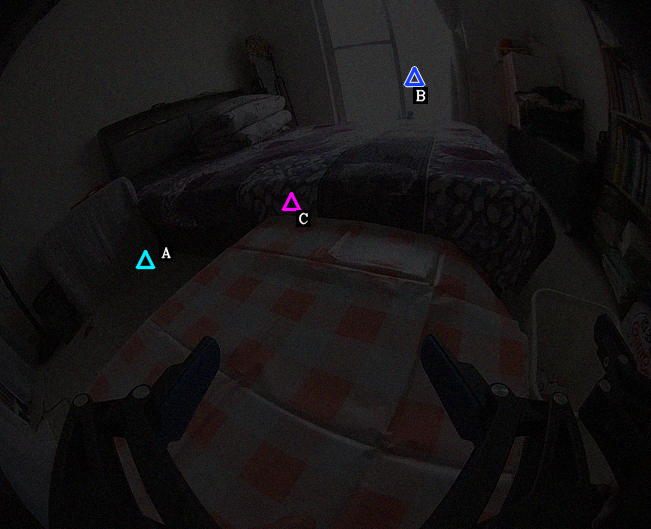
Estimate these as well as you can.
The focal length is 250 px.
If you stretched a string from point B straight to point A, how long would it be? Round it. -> 2.70 m
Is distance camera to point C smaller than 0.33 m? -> no
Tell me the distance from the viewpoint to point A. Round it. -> 1.18 m
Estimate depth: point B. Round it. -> 1.77 m
